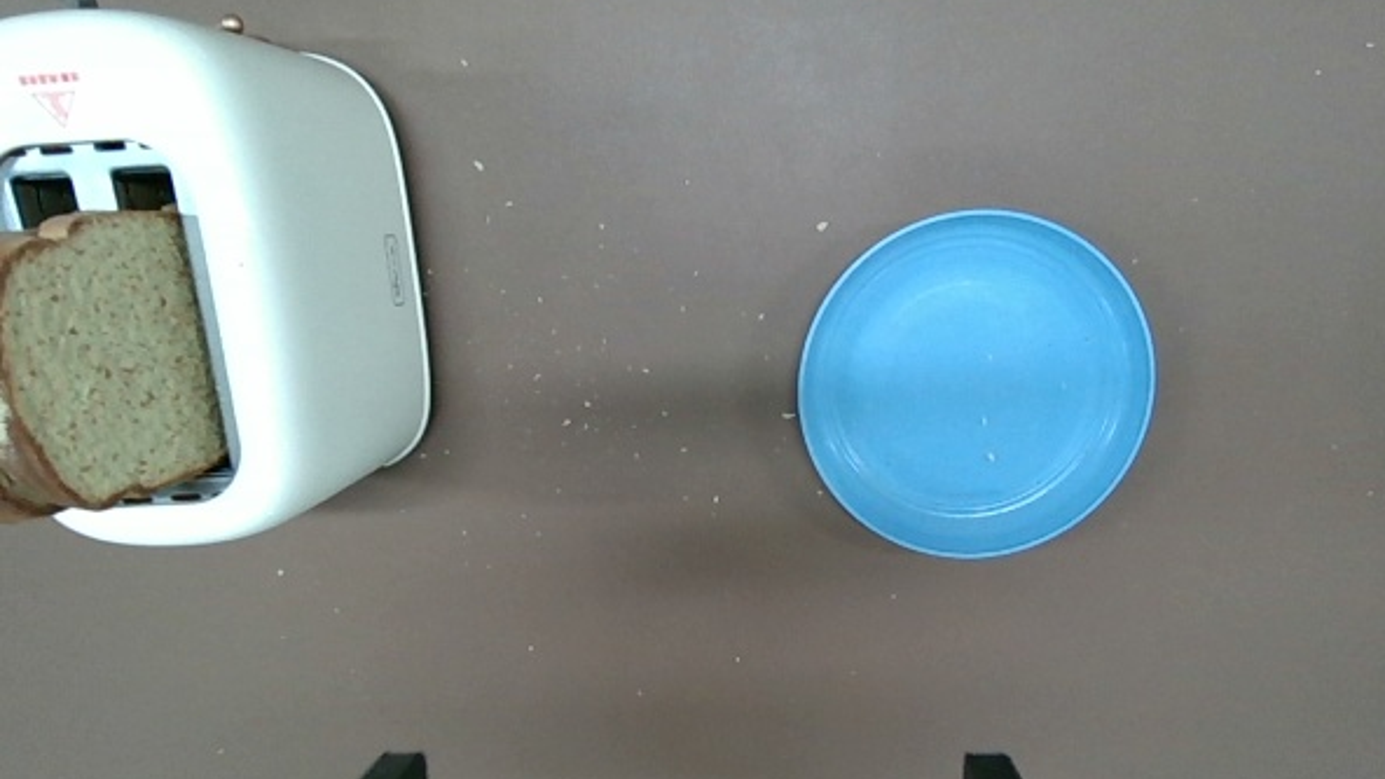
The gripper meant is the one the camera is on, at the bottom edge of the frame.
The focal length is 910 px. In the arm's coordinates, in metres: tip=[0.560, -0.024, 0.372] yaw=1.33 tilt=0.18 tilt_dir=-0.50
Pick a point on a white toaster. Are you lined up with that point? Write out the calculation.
White toaster: pixel (127, 108)
Going straight down, the gripper lands at: (769, 365)
Error right in the image ≈ -0.242 m
Error up in the image ≈ 0.136 m
Image right, in the arm's axes = (cos(yaw), sin(yaw)) = (cos(1.33), sin(1.33)) = (0.238, 0.971)
Image up, in the arm's axes = (-sin(yaw), cos(yaw)) = (-0.971, 0.238)
Move = error right · image right + error up · image up = -0.242 · (0.238, 0.971) + 0.136 · (-0.971, 0.238) = (-0.190, -0.203) m
Target = tip + move = (0.560, -0.024) + (-0.190, -0.203) = (0.370, -0.227) m
Length of the move = √((-0.190)² + (-0.203)²) = 0.278 m
Lined up (within 0.02 m)? 0.278 ≥ 0.02, so no
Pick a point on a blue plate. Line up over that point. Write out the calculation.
Blue plate: pixel (979, 354)
Going straight down, the gripper lands at: (769, 365)
Error right in the image ≈ 0.120 m
Error up in the image ≈ 0.007 m
Image right, in the arm's axes = (cos(yaw), sin(yaw)) = (cos(1.33), sin(1.33)) = (0.238, 0.971)
Image up, in the arm's axes = (-sin(yaw), cos(yaw)) = (-0.971, 0.238)
Move = error right · image right + error up · image up = 0.120 · (0.238, 0.971) + 0.007 · (-0.971, 0.238) = (0.022, 0.118) m
Target = tip + move = (0.560, -0.024) + (0.022, 0.118) = (0.582, 0.094) m
Length of the move = √(0.022² + 0.118²) = 0.120 m
Lined up already (within 0.02 m)? 0.120 ≥ 0.02, so no
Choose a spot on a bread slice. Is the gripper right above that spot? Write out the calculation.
Bread slice: pixel (106, 373)
Going straight down, the gripper lands at: (769, 365)
Error right in the image ≈ -0.241 m
Error up in the image ≈ 0.040 m
Image right, in the arm's axes = (cos(yaw), sin(yaw)) = (cos(1.33), sin(1.33)) = (0.238, 0.971)
Image up, in the arm's axes = (-sin(yaw), cos(yaw)) = (-0.971, 0.238)
Move = error right · image right + error up · image up = -0.241 · (0.238, 0.971) + 0.040 · (-0.971, 0.238) = (-0.096, -0.224) m
Target = tip + move = (0.560, -0.024) + (-0.096, -0.224) = (0.464, -0.248) m
Length of the move = √((-0.096)² + (-0.224)²) = 0.244 m
Lined up (within 0.02 m)? 0.244 ≥ 0.02, so no
